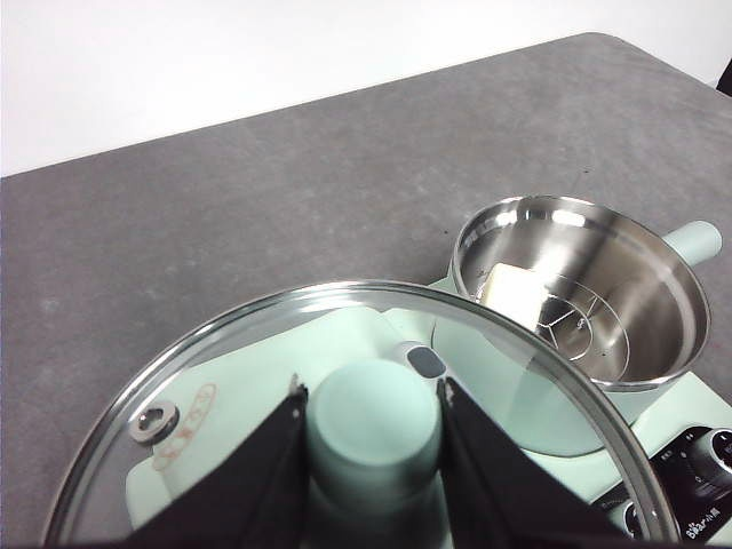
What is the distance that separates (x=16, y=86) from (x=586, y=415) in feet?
1.91

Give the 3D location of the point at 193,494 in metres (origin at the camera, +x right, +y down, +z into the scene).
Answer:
(-0.029, 0.036, 0.085)

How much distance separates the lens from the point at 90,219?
0.52 m

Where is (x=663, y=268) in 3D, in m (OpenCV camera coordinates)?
(0.197, -0.005, 0.356)

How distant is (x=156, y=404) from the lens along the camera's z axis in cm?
19.1

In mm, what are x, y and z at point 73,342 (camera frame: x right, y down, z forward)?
(-245, 55, 426)

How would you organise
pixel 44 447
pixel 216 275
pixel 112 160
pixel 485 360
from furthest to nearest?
pixel 112 160
pixel 216 275
pixel 44 447
pixel 485 360

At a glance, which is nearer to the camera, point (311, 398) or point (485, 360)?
point (311, 398)

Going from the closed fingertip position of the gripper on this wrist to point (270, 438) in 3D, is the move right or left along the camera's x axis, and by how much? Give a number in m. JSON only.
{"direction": "left", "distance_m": 0.021}

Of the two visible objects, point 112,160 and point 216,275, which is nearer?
point 216,275

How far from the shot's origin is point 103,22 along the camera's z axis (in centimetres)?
50.9

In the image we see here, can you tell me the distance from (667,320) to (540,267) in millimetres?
90

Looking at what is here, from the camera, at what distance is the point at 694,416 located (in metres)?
0.36

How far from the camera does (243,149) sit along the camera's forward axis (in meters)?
0.62

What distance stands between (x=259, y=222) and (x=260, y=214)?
1.2 centimetres

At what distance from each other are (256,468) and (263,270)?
0.41 meters

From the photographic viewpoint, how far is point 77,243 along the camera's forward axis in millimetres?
499

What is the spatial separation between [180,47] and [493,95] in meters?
0.42

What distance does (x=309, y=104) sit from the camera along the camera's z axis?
27.28 inches

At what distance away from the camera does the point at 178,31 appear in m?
0.55

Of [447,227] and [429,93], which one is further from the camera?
[429,93]

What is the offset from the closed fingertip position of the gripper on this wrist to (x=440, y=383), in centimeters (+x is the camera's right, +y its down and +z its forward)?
(1.5, -0.3, 0.4)

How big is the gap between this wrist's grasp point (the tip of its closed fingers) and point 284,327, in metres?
0.10

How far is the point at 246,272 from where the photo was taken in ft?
1.61

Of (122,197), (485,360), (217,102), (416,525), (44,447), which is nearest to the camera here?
(416,525)

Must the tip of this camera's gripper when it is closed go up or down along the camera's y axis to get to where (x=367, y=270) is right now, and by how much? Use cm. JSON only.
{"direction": "up", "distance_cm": 3.4}

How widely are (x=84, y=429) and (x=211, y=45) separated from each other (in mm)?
422
